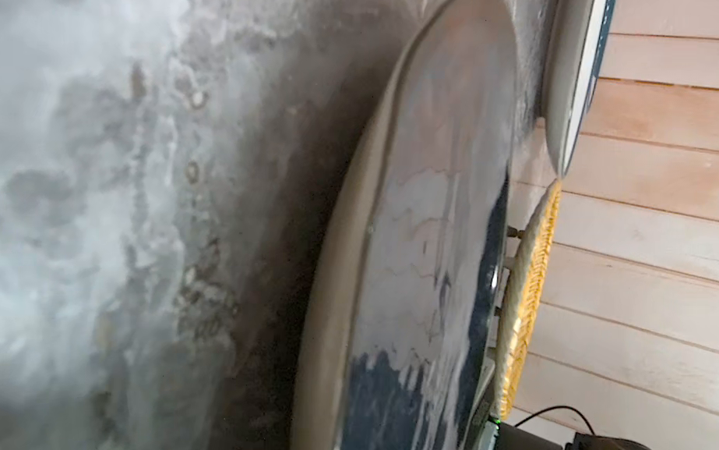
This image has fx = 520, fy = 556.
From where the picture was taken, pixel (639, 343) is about 707 millimeters away.
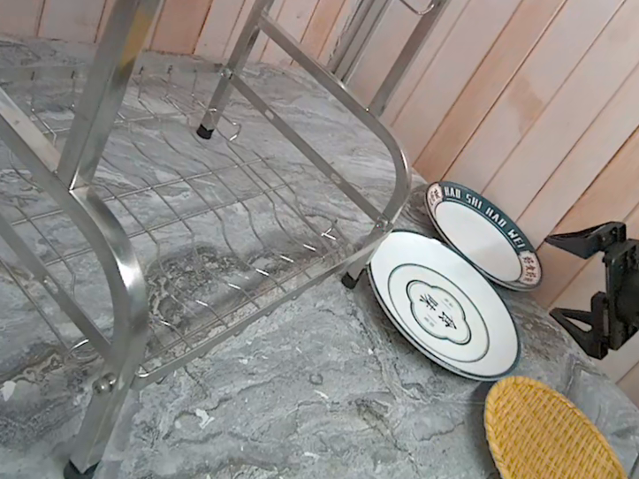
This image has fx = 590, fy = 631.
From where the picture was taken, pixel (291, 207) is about 668 millimeters away.
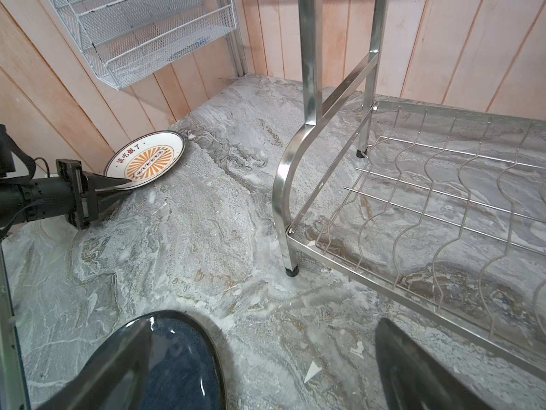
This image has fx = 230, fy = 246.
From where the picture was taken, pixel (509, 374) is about 205 millimeters away.
